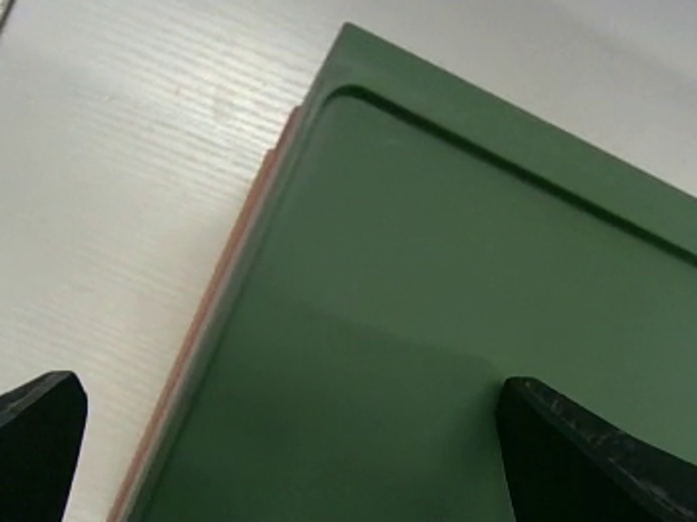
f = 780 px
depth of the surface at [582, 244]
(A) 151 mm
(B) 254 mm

(A)

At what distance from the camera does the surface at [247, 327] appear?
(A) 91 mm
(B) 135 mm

(B)

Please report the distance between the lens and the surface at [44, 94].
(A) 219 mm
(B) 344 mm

(B)

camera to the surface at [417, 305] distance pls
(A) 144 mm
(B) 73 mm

(A)

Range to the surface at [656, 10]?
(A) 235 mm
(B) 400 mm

(B)

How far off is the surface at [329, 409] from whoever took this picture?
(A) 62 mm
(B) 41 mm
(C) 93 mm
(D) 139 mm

(D)

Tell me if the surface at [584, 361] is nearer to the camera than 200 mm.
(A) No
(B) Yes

(B)

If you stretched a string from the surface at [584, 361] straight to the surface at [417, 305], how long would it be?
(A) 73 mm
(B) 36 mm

(B)

